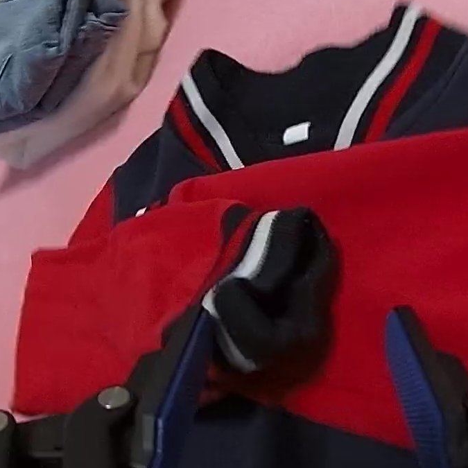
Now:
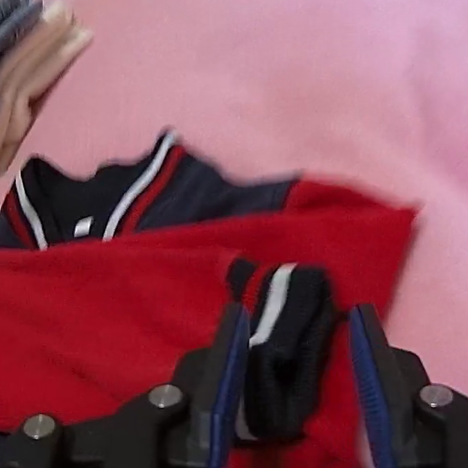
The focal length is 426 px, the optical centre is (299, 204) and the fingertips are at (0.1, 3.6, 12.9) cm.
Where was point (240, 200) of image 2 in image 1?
out of view
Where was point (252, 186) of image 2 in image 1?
out of view
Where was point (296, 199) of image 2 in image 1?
out of view
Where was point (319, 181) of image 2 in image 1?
out of view
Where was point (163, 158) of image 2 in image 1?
[408, 35]
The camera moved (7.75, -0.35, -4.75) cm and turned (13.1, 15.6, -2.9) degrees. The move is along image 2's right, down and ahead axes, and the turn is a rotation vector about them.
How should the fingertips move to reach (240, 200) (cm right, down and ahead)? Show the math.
In image 1: out of view, so can't triangulate
Depth ≈ 20.3 cm
Right of the camera = (x − centre x) × depth ÷ focal length = (240 − 299) × 20.3 ÷ 426 = -2.8 cm
Down from the camera = (y − centre y) × depth ÷ focal length = (200 − 204) × 20.3 ÷ 426 = -0.2 cm
From the fingertips = (right, down, depth) − fingertips = (-2.8, -0.2, 20.3) − (0.1, 3.6, 12.9) = (-2.9, -3.8, 7.4) cm
If I closed now, would that point be between the fingertips? no
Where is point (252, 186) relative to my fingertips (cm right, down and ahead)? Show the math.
In image 1: out of view, so can't triangulate
Depth ≈ 20.8 cm
Right of the camera = (x − centre x) × depth ÷ focal length = (252 − 299) × 20.8 ÷ 426 = -2.3 cm
Down from the camera = (y − centre y) × depth ÷ focal length = (186 − 204) × 20.8 ÷ 426 = -0.9 cm
From the fingertips = (right, down, depth) − fingertips = (-2.3, -0.9, 20.8) − (0.1, 3.6, 12.9) = (-2.4, -4.5, 7.9) cm
If I closed now, would that point be between the fingertips? no
